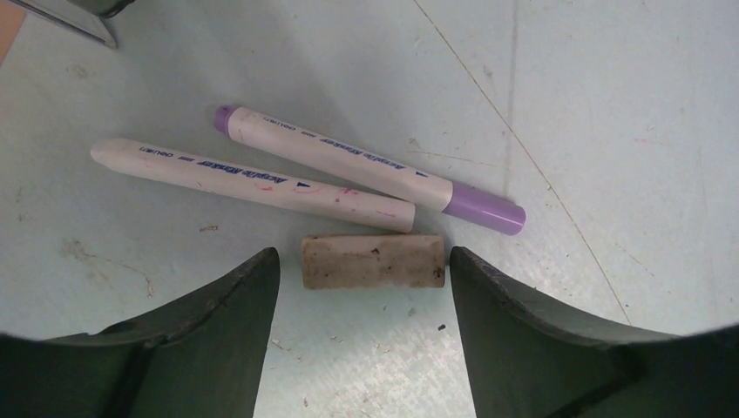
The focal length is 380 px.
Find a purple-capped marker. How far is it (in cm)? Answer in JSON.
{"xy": [253, 128], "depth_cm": 13.6}
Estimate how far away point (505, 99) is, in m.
0.146
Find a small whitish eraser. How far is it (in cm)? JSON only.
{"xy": [352, 261], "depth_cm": 14.2}
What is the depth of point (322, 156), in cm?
14.0
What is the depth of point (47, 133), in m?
0.146
